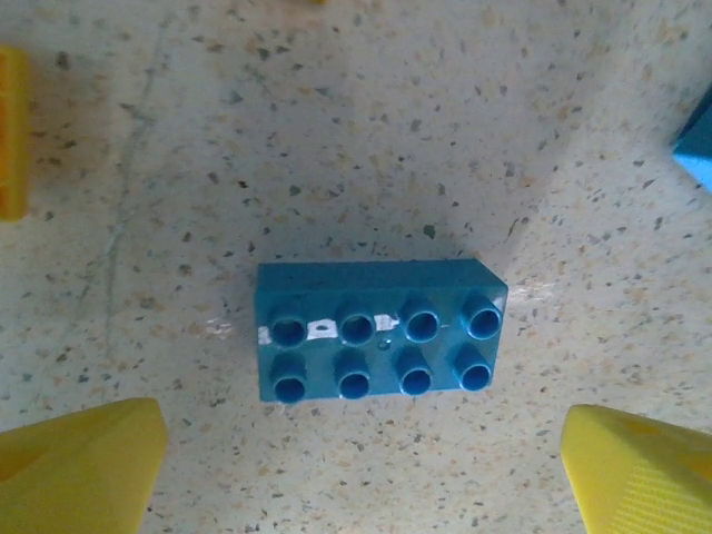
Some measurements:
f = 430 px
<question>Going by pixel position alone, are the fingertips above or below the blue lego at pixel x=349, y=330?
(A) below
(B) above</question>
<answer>(A) below</answer>
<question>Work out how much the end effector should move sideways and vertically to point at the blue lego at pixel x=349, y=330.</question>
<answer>3 millimetres to the left, 11 millimetres up.</answer>
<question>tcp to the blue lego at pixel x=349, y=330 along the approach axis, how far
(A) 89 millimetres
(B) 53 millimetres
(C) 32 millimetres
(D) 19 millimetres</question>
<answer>(D) 19 millimetres</answer>
